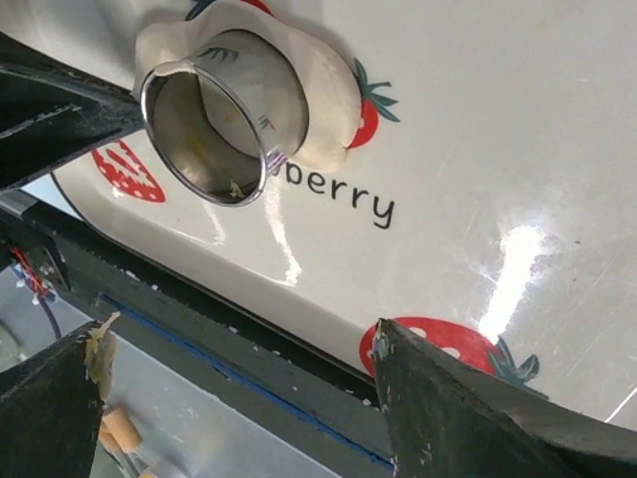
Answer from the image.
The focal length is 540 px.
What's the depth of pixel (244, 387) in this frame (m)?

0.416 metres.

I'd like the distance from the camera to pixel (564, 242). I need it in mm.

193 millimetres.

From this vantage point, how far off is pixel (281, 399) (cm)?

39.8 centimetres.

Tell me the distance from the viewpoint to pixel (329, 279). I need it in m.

0.275 metres.

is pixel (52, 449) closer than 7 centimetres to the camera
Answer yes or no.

No.

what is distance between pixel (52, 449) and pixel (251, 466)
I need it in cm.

47.8 centimetres.

